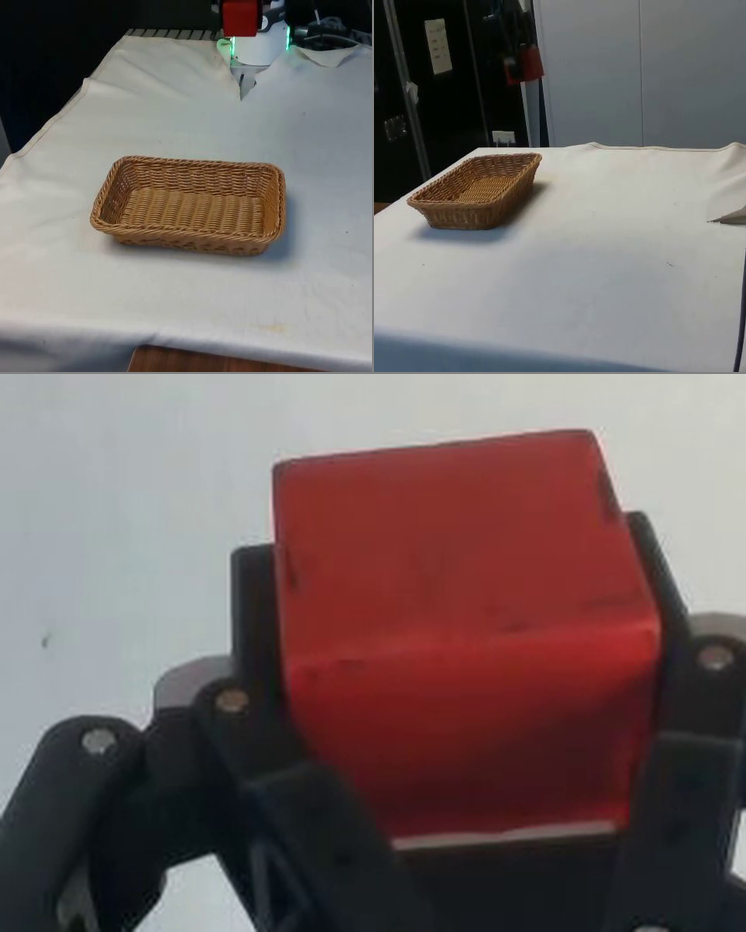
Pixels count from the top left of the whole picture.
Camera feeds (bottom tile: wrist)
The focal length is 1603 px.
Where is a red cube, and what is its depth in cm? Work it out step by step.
Location: (461, 629)
Edge pixels: (282, 656), (662, 626)
Apparent span = √((662 − 282)² + (656 − 626)²) = 381 px
Real span ≈ 4.1 cm
Distance from the camera = focal length × real span ÷ apparent span = 1603 × 4.1 ÷ 381 = 17.3 cm
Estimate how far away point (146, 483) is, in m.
0.587
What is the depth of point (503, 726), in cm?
18.4
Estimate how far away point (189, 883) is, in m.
0.767
